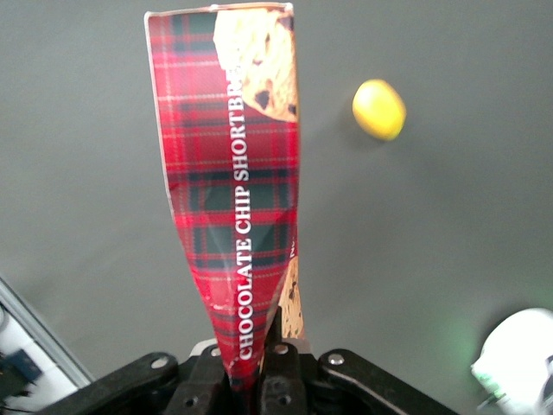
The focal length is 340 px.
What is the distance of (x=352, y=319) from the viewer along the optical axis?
576mm

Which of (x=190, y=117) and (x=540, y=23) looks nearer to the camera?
(x=190, y=117)

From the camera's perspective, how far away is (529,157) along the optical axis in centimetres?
52.3

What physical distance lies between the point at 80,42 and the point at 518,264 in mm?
752

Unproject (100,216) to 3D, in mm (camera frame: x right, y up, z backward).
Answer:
(-266, -7, -497)

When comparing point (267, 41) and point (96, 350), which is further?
point (96, 350)

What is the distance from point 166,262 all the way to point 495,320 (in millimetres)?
580

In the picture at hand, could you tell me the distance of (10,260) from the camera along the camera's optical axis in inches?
19.83

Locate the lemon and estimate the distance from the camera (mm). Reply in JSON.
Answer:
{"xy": [378, 109], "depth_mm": 456}

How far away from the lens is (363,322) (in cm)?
57.9

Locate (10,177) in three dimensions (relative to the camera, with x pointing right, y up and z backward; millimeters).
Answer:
(-381, 49, -474)

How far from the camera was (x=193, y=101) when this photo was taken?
2.99 inches

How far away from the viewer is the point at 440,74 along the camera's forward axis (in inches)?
18.86

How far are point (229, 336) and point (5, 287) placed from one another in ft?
1.948

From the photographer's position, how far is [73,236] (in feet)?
1.645

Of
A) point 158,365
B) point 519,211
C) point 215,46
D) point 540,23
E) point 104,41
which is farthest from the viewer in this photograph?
point 519,211

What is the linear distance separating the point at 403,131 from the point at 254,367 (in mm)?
475

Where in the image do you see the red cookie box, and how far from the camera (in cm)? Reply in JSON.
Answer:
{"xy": [228, 173], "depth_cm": 7.9}

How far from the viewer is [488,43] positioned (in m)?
0.473
